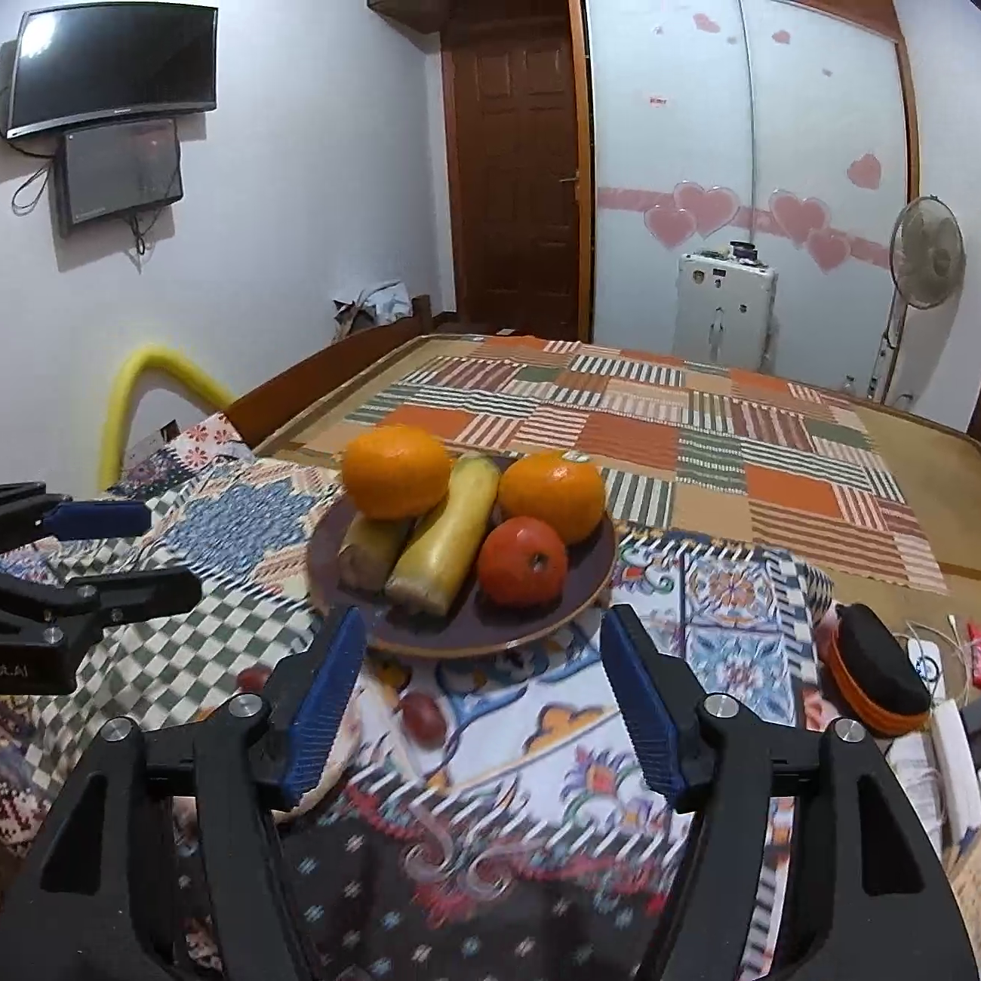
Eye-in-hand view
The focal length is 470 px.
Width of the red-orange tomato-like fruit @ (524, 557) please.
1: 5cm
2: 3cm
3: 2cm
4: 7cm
1
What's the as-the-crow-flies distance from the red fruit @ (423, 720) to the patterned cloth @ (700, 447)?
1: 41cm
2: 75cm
2
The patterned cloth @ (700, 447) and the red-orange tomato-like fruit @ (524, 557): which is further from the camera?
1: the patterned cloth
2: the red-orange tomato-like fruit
1
